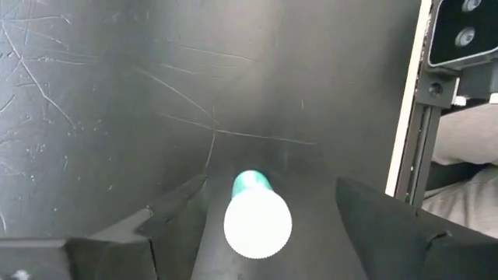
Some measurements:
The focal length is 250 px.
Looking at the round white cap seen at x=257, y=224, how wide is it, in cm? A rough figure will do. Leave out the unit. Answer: 3
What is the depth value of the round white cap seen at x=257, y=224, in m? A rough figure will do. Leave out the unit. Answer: 0.10
